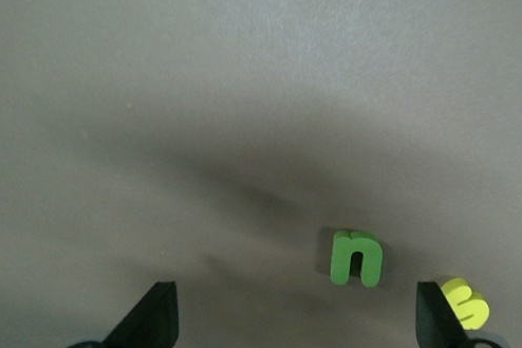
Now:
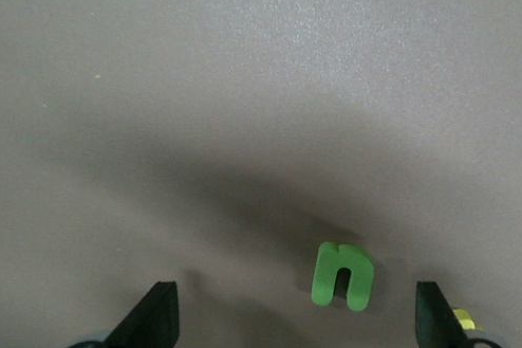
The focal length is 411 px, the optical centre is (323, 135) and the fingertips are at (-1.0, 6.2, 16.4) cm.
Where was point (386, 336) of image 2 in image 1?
[397, 307]
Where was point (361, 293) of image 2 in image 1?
[373, 272]
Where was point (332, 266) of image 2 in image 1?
[346, 250]
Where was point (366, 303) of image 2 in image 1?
[377, 279]
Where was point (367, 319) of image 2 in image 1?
[379, 294]
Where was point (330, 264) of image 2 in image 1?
[344, 249]
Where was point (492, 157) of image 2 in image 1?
[477, 146]
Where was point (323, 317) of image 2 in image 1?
[341, 293]
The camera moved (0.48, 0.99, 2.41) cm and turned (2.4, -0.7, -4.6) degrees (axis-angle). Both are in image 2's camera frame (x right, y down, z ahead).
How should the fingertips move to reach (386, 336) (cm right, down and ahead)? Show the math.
Same point in image 1: (397, 307)
Lens distortion: small
Corrected for the turn = (397, 307) rotated by (-2.4, 0.7, 4.6) degrees = (389, 334)
Shift in x = 389 − 386 = 3 px, too small to triangulate
Depth ≈ 17.3 cm
Right of the camera = (x − centre x) × depth ÷ focal length = (386 − 323) × 17.3 ÷ 411 = 2.7 cm
Down from the camera = (y − centre y) × depth ÷ focal length = (336 − 135) × 17.3 ÷ 411 = 8.5 cm
From the fingertips = (right, down, depth) − fingertips = (2.7, 8.5, 17.3) − (-1.0, 6.2, 16.4) = (3.7, 2.3, 0.9) cm
Between the fingers? no
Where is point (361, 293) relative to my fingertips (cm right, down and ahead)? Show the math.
Same point in image 1: (373, 272)
Lens distortion: small
Corrected for the turn = (373, 272) rotated by (-2.4, 0.7, 4.6) degrees = (367, 295)
Shift in x = 367 − 361 = 6 px, too small to triangulate
Depth ≈ 16.3 cm
Right of the camera = (x − centre x) × depth ÷ focal length = (361 − 323) × 16.3 ÷ 411 = 1.5 cm
Down from the camera = (y − centre y) × depth ÷ focal length = (293 − 135) × 16.3 ÷ 411 = 6.3 cm
From the fingertips = (right, down, depth) − fingertips = (1.5, 6.3, 16.3) − (-1.0, 6.2, 16.4) = (2.5, 0.1, -0.1) cm
Between the fingers? maybe
